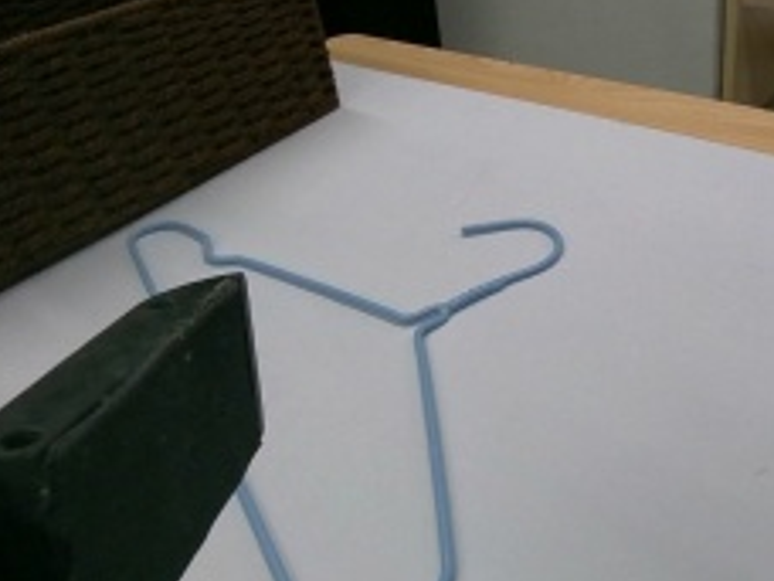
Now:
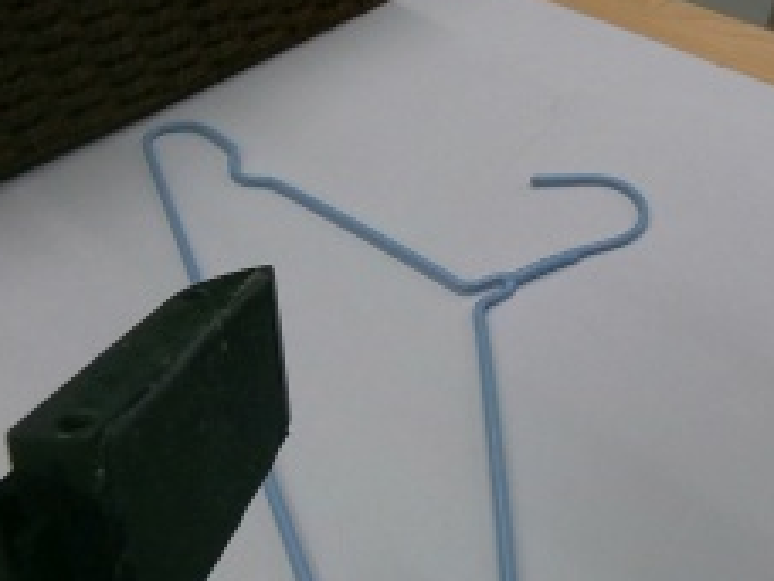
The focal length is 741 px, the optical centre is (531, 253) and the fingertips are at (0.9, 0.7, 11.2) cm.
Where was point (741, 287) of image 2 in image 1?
[646, 292]
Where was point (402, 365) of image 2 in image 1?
[353, 388]
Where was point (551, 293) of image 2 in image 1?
[481, 317]
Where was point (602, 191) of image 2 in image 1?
[523, 232]
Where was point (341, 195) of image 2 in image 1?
[299, 263]
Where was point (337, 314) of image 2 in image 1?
[297, 355]
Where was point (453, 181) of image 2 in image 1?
[395, 240]
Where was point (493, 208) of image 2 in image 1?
[429, 256]
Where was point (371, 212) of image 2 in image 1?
[325, 272]
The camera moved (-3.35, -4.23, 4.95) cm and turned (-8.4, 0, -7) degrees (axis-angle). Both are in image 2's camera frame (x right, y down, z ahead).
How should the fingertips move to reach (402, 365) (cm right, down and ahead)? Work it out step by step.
Match in image 1: (353, 388)
Lens distortion: small
Corrected for the turn = (353, 388) rotated by (8.4, 0, 7) degrees = (347, 256)
Shift in y = 256 − 365 = -109 px
Pixels from centre = 256 − 253 = 3 px
Depth = (focal length × move down − pixels from centre × move ahead) ÷ shift = (741 × (-4.23) − 3 × 4.95) ÷ (-109) = (-3134.43 − 14.85) ÷ (-109) = -3149.28 ÷ (-109) = 28.9 cm
Right of the camera = (x − centre x) × depth ÷ focal length = (402 − 531) × 28.9 ÷ 741 = -5.0 cm
Down from the camera = (y − centre y) × depth ÷ focal length = (365 − 253) × 28.9 ÷ 741 = 4.4 cm
From the fingertips = (right, down, depth) − fingertips = (-5.0, 4.4, 28.9) − (0.9, 0.7, 11.2) = (-5.9, 3.7, 17.7) cm
Between the fingers? no
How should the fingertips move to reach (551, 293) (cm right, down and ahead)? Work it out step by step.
Match in image 1: (481, 317)
Lens distortion: small
Corrected for the turn = (481, 317) rotated by (8.4, 0, 7) degrees = (480, 202)
Shift in y = 202 − 293 = -91 px
Pixels from centre = 202 − 253 = -51 px
Depth = (focal length × move down − pixels from centre × move ahead) ÷ shift = (741 × (-4.23) − (-51) × 4.95) ÷ (-91) = (-3134.43 − (-252.45)) ÷ (-91) = -2881.98 ÷ (-91) = 31.7 cm
Right of the camera = (x − centre x) × depth ÷ focal length = (551 − 531) × 31.7 ÷ 741 = 0.9 cm
Down from the camera = (y − centre y) × depth ÷ focal length = (293 − 253) × 31.7 ÷ 741 = 1.7 cm
From the fingertips = (right, down, depth) − fingertips = (0.9, 1.7, 31.7) − (0.9, 0.7, 11.2) = (0.0, 1.0, 20.5) cm
Between the fingers? no
